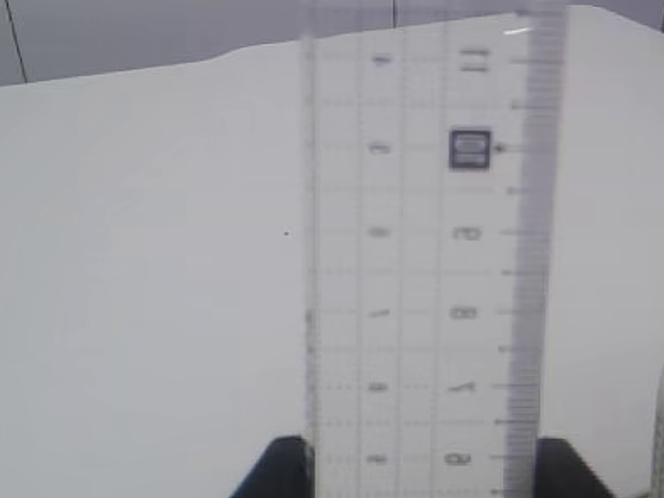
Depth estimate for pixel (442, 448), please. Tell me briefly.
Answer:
The camera's distance to pixel (442, 448) comes out to 4.2 inches.
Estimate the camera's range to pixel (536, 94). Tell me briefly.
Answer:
Pixel (536, 94) lies at roughly 3.8 inches from the camera.
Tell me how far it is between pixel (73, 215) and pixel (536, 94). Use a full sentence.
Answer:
The actual distance between pixel (73, 215) and pixel (536, 94) is close to 18.0 inches.
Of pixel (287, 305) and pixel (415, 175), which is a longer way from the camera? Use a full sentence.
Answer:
Of pixel (287, 305) and pixel (415, 175), the one with the larger depth is pixel (287, 305).
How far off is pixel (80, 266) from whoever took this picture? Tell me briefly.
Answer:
Pixel (80, 266) sits 18.5 inches from the camera.
